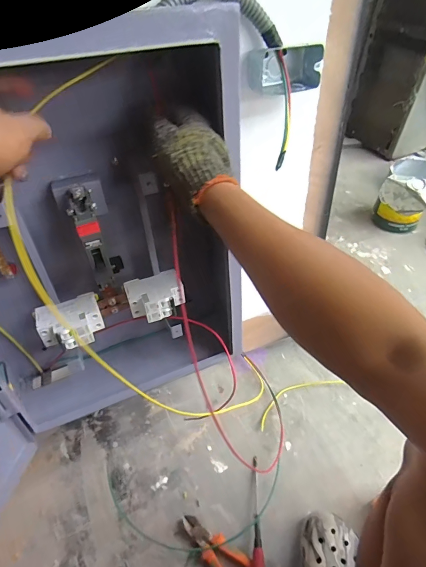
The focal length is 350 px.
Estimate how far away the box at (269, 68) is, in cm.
47.9
